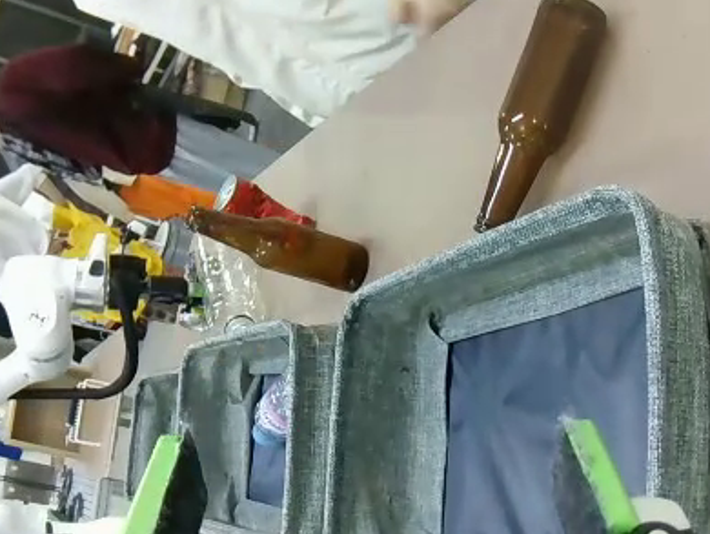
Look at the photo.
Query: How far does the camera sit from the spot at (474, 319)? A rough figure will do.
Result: 51 centimetres
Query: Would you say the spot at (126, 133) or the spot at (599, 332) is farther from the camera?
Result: the spot at (126, 133)
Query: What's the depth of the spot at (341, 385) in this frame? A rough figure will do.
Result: 51 centimetres
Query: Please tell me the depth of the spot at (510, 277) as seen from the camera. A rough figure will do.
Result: 46 centimetres
